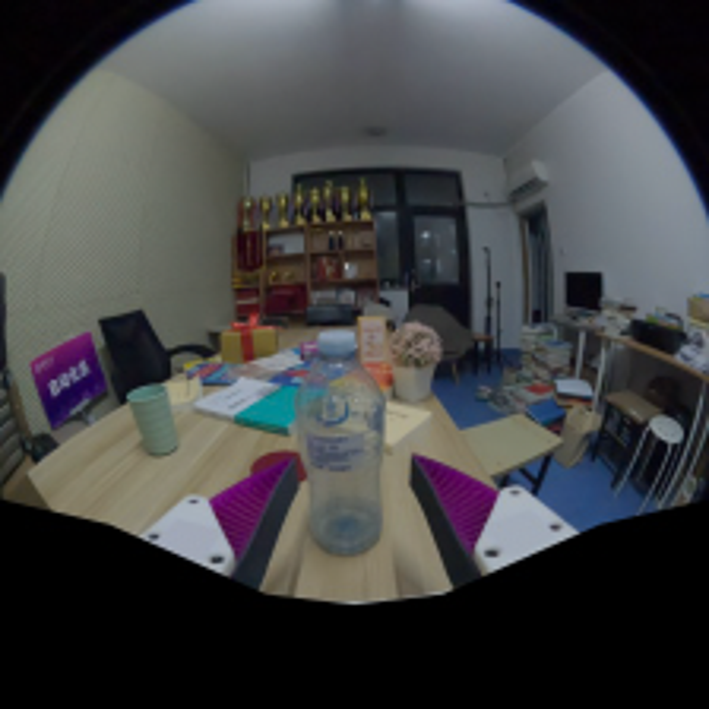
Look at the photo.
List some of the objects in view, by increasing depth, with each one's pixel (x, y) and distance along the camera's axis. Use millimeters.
- clear plastic bottle: [340, 409], 189 mm
- green ribbed cup: [150, 406], 339 mm
- teal book: [273, 413], 523 mm
- flower pot: [413, 384], 590 mm
- yellow gift box: [245, 343], 918 mm
- black office chair: [137, 352], 1336 mm
- black office chair: [337, 314], 2507 mm

